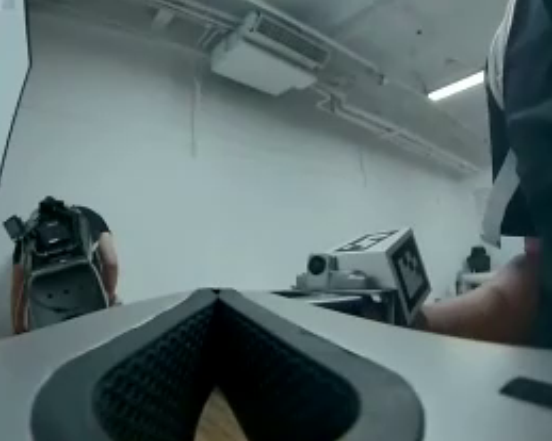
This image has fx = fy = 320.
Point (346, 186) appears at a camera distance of 4.08 m.
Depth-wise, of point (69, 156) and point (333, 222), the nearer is point (69, 156).
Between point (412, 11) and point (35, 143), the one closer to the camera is point (35, 143).
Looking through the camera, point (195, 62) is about 2.83 m away.
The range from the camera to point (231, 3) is 2.31 m.
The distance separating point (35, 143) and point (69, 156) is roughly 0.28 m.
